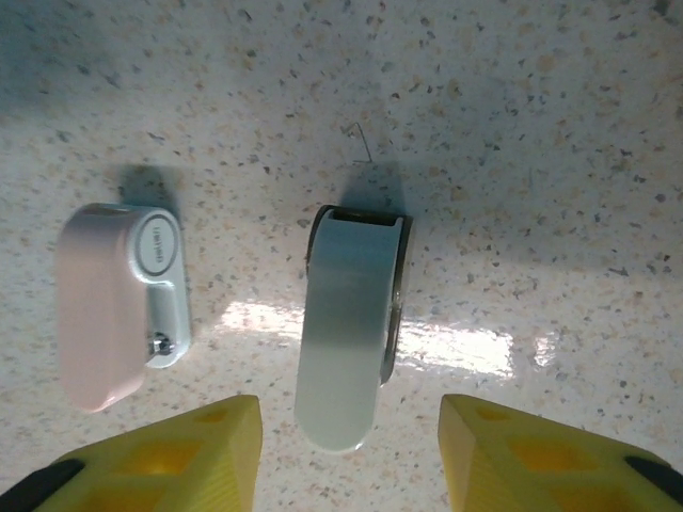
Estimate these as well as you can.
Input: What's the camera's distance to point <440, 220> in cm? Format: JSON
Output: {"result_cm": 12.9}
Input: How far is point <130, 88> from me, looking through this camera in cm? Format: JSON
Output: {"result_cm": 14.1}
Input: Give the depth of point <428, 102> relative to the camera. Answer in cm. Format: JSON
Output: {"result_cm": 12.0}
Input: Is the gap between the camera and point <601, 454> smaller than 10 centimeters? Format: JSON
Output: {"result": true}
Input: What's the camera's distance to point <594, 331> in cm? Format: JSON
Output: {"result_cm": 12.8}
